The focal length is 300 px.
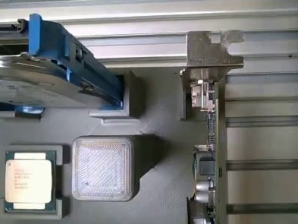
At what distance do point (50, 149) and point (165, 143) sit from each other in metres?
0.103

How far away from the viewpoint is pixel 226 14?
0.909ft

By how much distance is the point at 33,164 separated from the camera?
0.269 metres

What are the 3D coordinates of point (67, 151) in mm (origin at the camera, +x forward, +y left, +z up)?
(281, 74, -36)

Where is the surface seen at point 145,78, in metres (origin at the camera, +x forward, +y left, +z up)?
(0.278, 0.003, 0.031)

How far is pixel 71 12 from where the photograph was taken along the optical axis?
0.301m

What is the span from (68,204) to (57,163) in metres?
0.040

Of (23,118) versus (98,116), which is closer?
(98,116)

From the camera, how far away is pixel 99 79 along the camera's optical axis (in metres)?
0.189

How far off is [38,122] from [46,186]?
61 mm

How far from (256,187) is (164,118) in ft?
0.343

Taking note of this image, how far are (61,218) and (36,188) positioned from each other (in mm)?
35

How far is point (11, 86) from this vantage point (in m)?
0.182

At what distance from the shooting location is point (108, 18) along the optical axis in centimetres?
29.4

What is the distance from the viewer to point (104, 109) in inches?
9.72

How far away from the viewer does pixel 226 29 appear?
27.6 cm

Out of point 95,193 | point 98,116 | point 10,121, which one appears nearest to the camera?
point 95,193

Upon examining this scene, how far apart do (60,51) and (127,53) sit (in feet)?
0.533

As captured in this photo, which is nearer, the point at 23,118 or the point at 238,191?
the point at 238,191

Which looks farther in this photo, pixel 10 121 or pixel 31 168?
pixel 10 121

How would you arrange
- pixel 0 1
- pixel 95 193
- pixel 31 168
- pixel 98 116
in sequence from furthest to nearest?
1. pixel 0 1
2. pixel 31 168
3. pixel 98 116
4. pixel 95 193

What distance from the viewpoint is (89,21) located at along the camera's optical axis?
29.7 centimetres

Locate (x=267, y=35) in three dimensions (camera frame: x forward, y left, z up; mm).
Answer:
(270, -110, 71)
